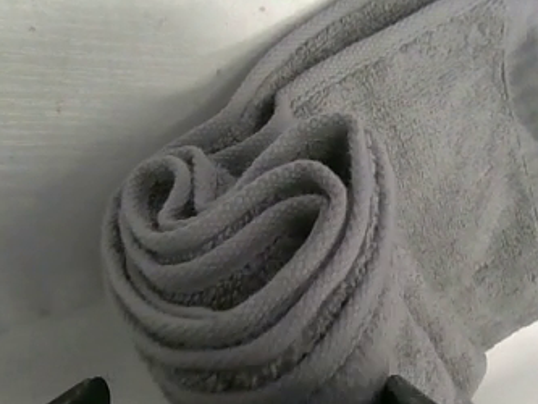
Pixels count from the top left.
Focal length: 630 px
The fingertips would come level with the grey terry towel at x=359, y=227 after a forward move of 0.017m.
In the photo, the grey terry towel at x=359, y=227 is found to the right of the gripper.
